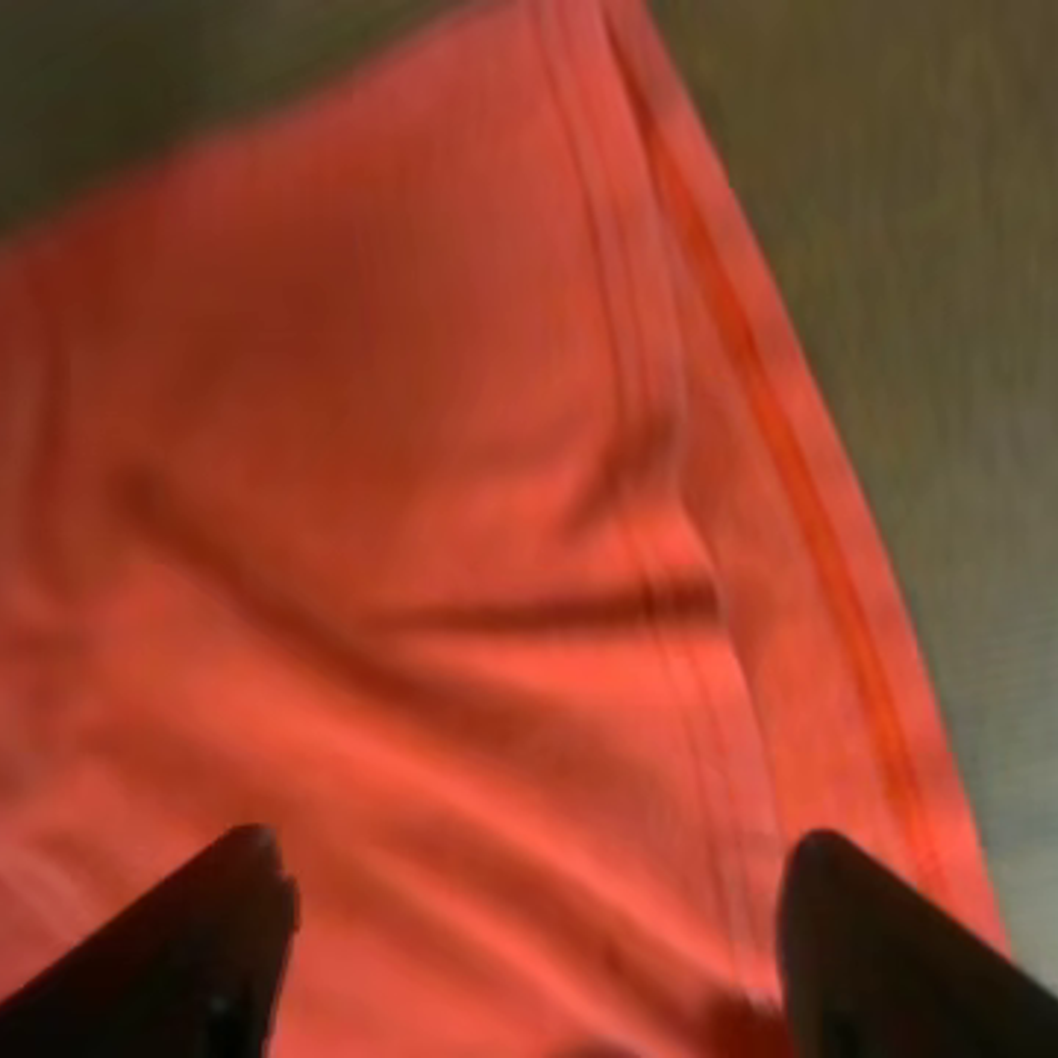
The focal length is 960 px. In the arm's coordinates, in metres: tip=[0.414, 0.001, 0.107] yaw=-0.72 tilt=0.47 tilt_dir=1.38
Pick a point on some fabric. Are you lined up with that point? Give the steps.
Fabric: at (301, 515)
Spot straight below the gripper: (669, 671)
Gap right in the picture ~ -0.089 m
Gap up in the picture ~ 0.033 m
Picture right, in the arm's axes = (cos(yaw), sin(yaw)) = (cos(-0.72), sin(-0.72)) = (0.752, -0.659)
Picture up, in the arm's axes = (-sin(yaw), cos(yaw)) = (0.659, 0.752)
Move = gap right * picture right + gap up * picture up = -0.089 * (0.752, -0.659) + 0.033 * (0.659, 0.752) = (-0.045, 0.083) m
Goal = tip + move = (0.414, 0.001) + (-0.045, 0.083) = (0.369, 0.084) m
Distance to move = sqrt((-0.045)**2 + 0.083**2) = 0.094 m
Lined up (within 0.02 m)? 0.094 >= 0.02, so no
